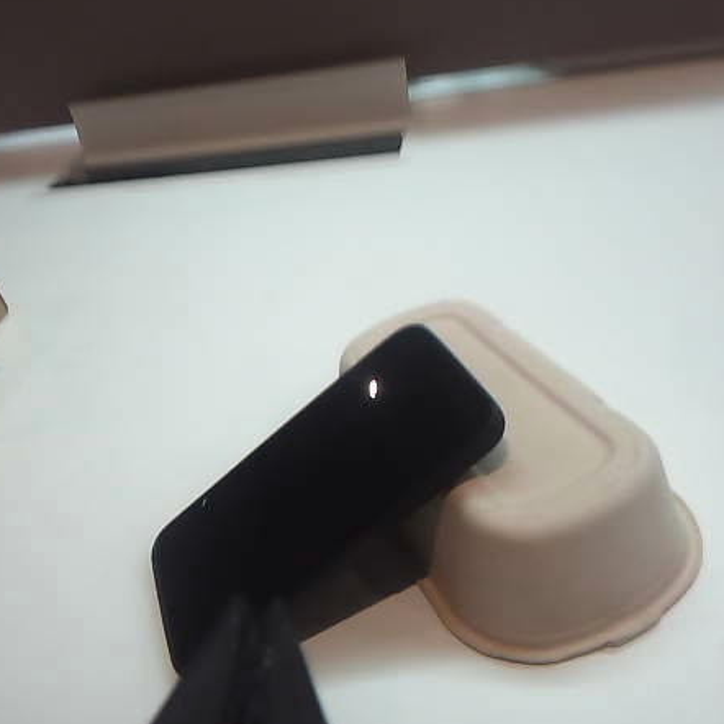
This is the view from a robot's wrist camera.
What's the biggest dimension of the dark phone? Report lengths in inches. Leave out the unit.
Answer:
6.4
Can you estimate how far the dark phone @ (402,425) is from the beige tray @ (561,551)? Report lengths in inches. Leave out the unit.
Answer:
2.9
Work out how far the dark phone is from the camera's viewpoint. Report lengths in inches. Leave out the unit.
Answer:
11.6
